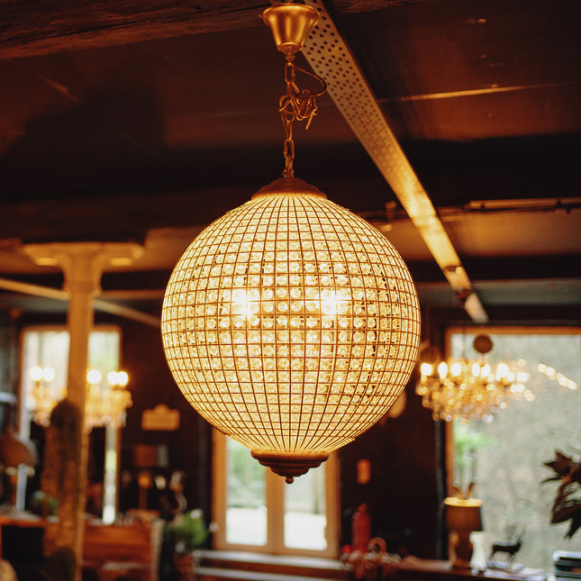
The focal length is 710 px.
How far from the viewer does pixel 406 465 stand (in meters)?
9.49

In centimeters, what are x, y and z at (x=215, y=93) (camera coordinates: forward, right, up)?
(328, -35, 91)

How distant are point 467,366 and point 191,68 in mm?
5162

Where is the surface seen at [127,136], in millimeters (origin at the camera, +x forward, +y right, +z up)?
(3883, -893, 844)

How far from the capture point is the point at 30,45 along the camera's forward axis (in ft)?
7.01

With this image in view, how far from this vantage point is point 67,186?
4.75 m

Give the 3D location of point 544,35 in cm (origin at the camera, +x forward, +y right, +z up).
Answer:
(269, 96, 97)

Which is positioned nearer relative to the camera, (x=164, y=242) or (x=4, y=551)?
(x=164, y=242)

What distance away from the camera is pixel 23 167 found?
4.46 m

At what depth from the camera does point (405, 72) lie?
3.00 metres

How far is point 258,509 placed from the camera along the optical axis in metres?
10.2

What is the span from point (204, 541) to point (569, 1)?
9239 mm

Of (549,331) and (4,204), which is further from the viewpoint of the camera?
(549,331)

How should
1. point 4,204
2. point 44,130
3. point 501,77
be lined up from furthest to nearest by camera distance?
1. point 4,204
2. point 44,130
3. point 501,77

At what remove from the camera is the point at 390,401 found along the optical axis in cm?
166

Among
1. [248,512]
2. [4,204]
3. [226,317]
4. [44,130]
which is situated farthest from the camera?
[248,512]

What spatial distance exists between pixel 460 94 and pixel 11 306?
951 cm

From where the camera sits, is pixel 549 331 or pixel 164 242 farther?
pixel 549 331

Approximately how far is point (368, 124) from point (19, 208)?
2966 millimetres

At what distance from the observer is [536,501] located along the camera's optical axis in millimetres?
8906

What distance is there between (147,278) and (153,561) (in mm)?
3437

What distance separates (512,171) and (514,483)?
6.16 meters

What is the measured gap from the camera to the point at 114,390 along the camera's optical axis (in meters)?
9.81
